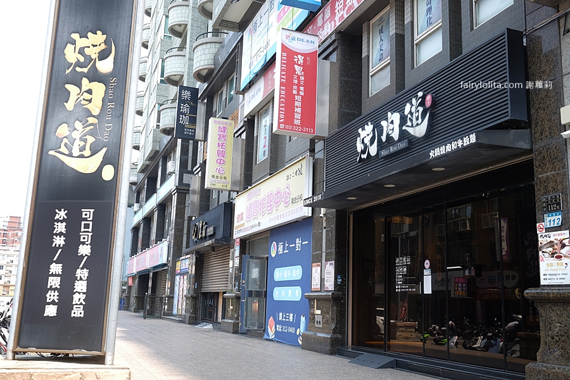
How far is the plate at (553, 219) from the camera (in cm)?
641.1
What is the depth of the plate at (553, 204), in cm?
644.6
